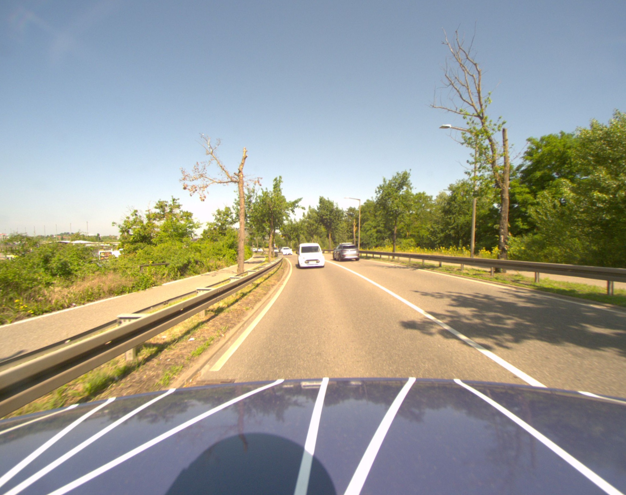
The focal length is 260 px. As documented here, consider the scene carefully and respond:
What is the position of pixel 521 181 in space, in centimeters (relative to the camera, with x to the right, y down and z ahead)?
(1910, -607, 2239)

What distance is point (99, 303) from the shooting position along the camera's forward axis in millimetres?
7232

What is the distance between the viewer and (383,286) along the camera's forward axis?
9.84 meters

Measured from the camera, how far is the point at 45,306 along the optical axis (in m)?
6.03

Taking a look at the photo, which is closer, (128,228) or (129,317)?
(129,317)

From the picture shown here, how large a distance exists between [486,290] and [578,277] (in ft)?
7.62

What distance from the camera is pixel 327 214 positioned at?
143ft

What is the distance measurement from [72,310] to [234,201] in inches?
515

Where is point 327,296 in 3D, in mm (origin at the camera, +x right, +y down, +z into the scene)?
(533, 1609, 8420)

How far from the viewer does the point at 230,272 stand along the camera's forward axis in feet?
53.3

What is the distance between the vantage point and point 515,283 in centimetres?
854

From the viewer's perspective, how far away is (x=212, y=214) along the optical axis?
31.3 meters

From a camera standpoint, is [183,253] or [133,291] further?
[183,253]

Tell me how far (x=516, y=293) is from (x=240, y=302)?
8131mm

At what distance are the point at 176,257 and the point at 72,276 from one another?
5.70 metres

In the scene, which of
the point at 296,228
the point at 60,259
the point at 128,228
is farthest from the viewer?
the point at 296,228

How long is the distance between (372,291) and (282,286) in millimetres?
4022

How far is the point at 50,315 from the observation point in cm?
595

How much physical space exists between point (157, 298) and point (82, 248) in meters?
4.08

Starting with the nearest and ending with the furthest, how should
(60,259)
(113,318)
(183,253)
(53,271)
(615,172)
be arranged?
(113,318) < (53,271) < (60,259) < (615,172) < (183,253)

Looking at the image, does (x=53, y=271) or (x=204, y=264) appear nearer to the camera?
(x=53, y=271)

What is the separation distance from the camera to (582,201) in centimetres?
959

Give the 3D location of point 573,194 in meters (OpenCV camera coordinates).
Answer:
(11.01, -2.26, 10.19)
